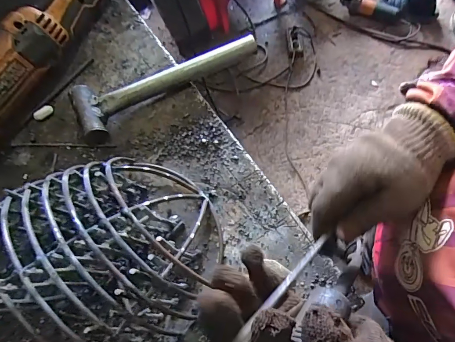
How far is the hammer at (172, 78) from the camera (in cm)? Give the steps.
Edges: (71, 104), (256, 49)
Actual size across the view ≈ 24.9 cm
Apparent size = √((256 - 71)² + (104 - 49)²) = 193 px
Focal length ≈ 350 px
Distance = focal length × actual size / apparent size = 350 × 24.9 / 193 = 45.2 cm
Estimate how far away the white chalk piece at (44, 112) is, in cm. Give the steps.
Edges: (34, 119), (53, 107)
Actual size across the view ≈ 3.0 cm
Apparent size = √((53 - 34)² + (119 - 107)²) = 22 px
Distance = focal length × actual size / apparent size = 350 × 3.0 / 22 = 47.7 cm
